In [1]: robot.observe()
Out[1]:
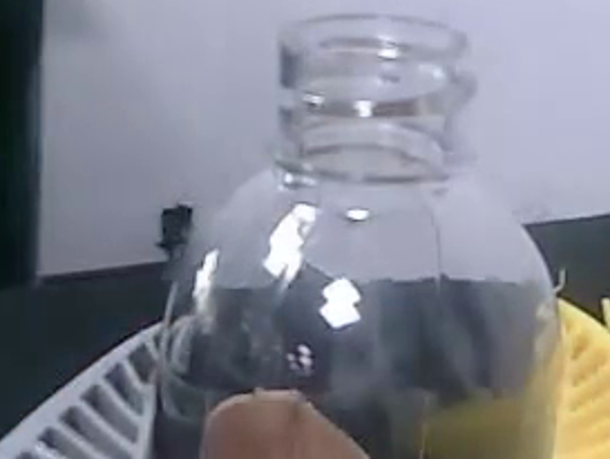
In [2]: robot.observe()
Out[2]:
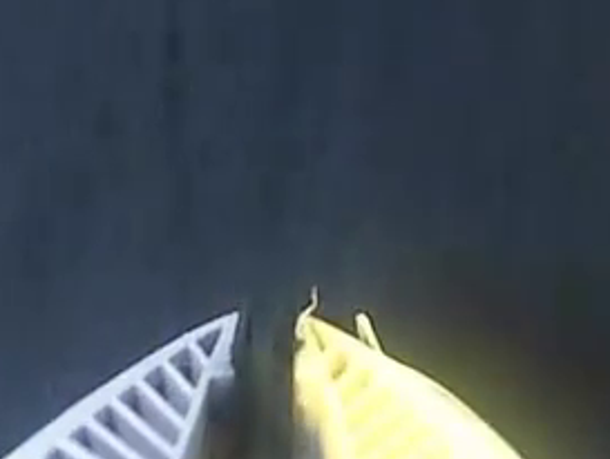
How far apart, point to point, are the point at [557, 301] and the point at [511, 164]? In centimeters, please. 2.4 cm
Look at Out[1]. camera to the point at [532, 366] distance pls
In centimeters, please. 10.3 cm
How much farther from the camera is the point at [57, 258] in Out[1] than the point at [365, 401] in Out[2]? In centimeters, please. 176.1 cm
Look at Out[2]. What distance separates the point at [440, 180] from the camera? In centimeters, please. 17.2 cm
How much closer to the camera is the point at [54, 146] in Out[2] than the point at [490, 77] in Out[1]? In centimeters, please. 88.7 cm
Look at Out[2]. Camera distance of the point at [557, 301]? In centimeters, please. 16.6 cm
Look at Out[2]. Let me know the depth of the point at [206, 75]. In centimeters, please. 18.1 cm
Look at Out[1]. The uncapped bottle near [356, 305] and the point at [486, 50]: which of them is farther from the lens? the point at [486, 50]
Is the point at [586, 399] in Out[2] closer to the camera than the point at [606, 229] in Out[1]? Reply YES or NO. YES
